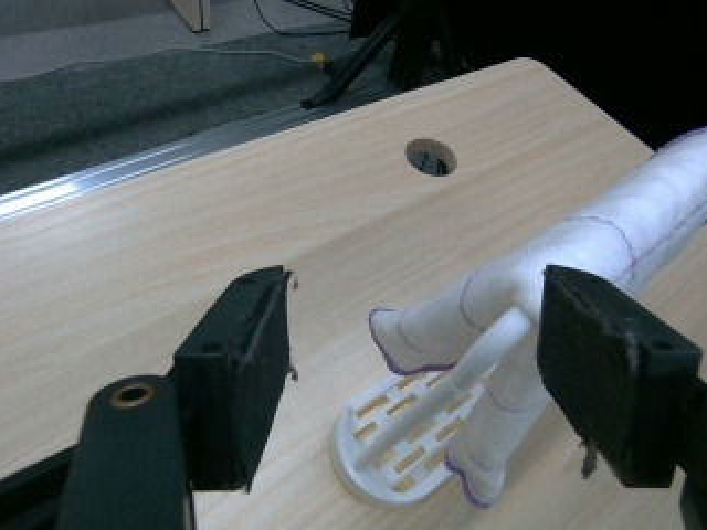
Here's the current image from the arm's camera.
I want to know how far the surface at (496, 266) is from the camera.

About 0.135 m from the camera.

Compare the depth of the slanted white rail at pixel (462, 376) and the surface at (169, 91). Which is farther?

the surface at (169, 91)

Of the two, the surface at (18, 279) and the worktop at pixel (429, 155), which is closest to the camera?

That would be the surface at (18, 279).

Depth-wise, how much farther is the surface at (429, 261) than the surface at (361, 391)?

0.082 m.

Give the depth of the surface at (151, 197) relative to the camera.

The camera is 0.355 m from the surface at (151, 197).

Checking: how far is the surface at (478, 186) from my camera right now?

About 0.426 m from the camera.

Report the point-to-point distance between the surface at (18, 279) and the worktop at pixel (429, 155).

Roughly 0.340 m.

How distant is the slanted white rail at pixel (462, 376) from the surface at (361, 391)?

Just about 0.164 m.

